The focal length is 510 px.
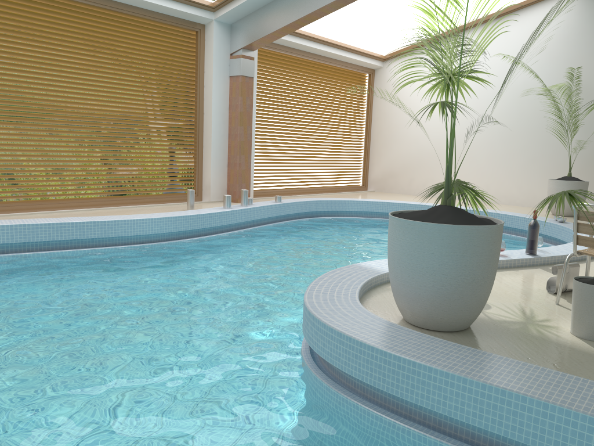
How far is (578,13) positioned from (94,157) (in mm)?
9135

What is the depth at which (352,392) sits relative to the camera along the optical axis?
2739mm

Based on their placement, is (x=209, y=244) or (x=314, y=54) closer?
(x=209, y=244)

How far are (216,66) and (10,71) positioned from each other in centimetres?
315

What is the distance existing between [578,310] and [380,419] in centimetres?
139

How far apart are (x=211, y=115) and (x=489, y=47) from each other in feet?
20.4

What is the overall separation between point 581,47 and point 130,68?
8262 millimetres

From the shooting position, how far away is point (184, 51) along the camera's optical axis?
8788 mm

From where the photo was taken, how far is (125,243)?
632 cm

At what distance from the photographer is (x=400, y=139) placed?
1245 centimetres

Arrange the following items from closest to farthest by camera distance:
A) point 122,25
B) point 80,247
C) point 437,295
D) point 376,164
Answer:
point 437,295, point 80,247, point 122,25, point 376,164

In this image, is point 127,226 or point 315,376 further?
point 127,226

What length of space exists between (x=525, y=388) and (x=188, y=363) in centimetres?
181

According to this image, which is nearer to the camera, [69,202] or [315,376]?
[315,376]

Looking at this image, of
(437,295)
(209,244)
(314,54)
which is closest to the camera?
(437,295)

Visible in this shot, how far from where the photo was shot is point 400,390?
2417mm

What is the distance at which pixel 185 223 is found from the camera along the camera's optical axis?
6761 mm

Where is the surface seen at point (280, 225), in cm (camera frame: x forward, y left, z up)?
(843, 27, -4)

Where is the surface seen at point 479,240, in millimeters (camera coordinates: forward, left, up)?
(2772, -983, -92)

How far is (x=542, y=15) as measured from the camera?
10.2 m

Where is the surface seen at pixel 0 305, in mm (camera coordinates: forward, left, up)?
(3897, 2243, -622)

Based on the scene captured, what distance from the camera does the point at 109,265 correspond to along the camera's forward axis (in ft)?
17.3

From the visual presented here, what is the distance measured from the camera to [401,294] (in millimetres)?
3003
